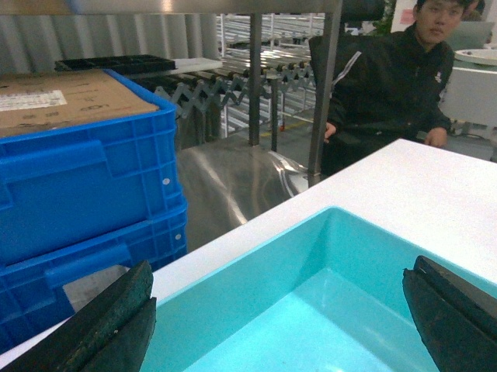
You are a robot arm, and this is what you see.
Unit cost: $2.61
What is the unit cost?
$2.61
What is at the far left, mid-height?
Stacked blue plastic crates
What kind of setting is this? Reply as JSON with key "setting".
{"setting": "indoor industrial workspace"}
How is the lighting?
The scene is brightly and fairly evenly lit.
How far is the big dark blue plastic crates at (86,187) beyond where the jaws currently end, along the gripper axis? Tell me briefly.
27.3 cm more.
